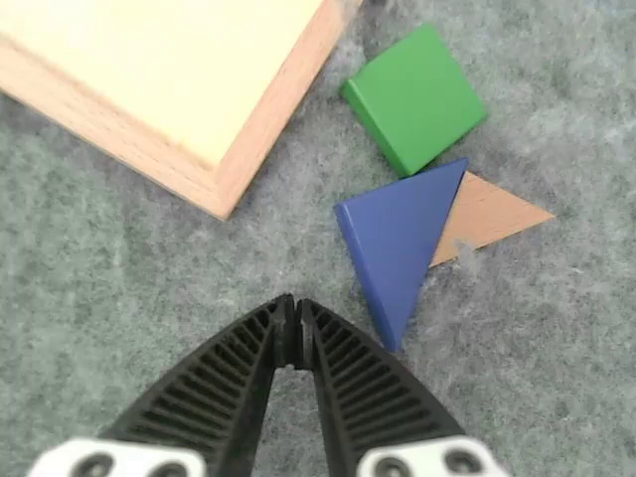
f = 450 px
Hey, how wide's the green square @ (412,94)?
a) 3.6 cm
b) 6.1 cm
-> a
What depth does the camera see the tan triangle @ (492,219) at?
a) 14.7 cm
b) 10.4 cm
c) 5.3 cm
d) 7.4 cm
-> a
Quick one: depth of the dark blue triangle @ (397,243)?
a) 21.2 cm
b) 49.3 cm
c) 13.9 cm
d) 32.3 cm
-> c
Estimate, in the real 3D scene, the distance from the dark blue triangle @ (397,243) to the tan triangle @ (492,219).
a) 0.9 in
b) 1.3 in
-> b
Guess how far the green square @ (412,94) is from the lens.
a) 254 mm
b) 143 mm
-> b
